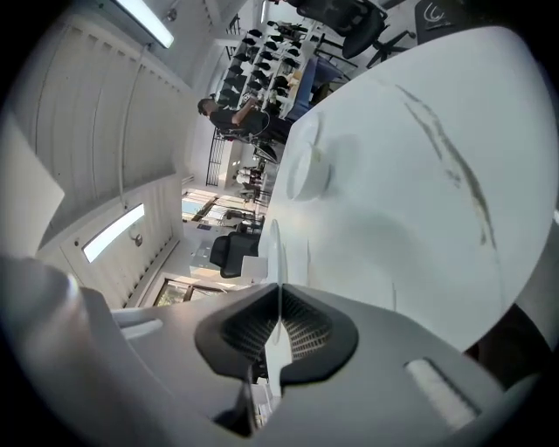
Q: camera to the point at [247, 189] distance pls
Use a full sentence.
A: In camera coordinates, the point at [247, 189] has a depth of 3366mm.
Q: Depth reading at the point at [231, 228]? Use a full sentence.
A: Along the camera's viewing axis, the point at [231, 228] is 4692mm out.
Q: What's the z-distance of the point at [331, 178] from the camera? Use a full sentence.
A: From where the picture was taken, the point at [331, 178] is about 194mm away.
